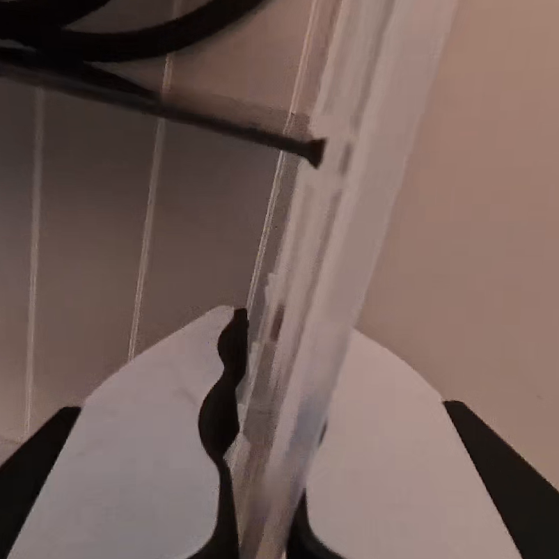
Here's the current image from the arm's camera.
How far is the spot at [414, 414] from where the picture was taken? Report lengths in centimeters. Looks like 9.2 centimetres.
Work out whether the spot at [136, 139] or the spot at [392, 528] is the more distant one. The spot at [136, 139] is farther.
depth check: the spot at [425, 533] vs the spot at [26, 26], which is farther The spot at [26, 26] sits farther back.
Tell me the distance between the camera and the spot at [46, 464]. Report lengths in centimeters. Roughly 8.1 centimetres.
Work out how far the spot at [349, 129] is from the camera's viewpoint. Report lengths in centimeters. Somewhere near 7.1 centimetres.
What's the straight distance from the spot at [425, 533] over to the spot at [349, 129]? Report lengths in centimeters. It comes to 5.2 centimetres.
